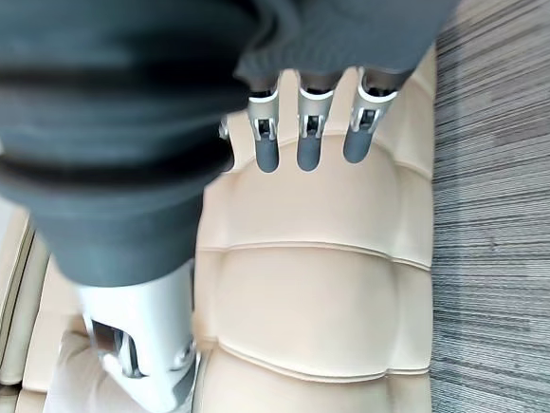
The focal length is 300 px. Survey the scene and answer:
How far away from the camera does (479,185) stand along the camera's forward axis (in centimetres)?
71.8

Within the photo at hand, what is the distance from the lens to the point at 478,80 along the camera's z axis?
77.8 centimetres

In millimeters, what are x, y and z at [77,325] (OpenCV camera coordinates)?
(-562, 337, 795)

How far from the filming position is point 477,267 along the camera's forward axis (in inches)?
26.69

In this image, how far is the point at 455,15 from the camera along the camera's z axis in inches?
33.94

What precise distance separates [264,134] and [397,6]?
0.298 ft

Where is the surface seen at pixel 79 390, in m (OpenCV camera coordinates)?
(-0.418, 0.393, 0.588)

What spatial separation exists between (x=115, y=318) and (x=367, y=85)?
118 mm

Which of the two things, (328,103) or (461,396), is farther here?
(461,396)

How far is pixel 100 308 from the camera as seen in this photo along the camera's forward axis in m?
0.06

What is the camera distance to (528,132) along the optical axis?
2.222ft

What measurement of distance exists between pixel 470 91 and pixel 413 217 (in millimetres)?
413

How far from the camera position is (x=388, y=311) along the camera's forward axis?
485 millimetres

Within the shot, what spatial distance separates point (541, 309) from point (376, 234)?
0.37 meters

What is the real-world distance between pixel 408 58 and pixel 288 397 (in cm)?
49.8

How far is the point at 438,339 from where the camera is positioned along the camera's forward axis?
68.7 centimetres

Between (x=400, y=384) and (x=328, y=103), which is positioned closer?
(x=328, y=103)

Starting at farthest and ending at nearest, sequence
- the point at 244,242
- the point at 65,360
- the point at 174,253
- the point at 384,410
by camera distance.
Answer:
1. the point at 65,360
2. the point at 244,242
3. the point at 384,410
4. the point at 174,253

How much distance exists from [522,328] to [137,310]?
76.3cm

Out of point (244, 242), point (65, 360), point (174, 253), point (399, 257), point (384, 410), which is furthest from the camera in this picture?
point (65, 360)

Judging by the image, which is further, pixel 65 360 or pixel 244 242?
pixel 65 360

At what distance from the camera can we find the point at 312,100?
0.429 feet

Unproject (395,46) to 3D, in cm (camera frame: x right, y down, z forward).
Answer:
(3.0, -4.0, 8.2)
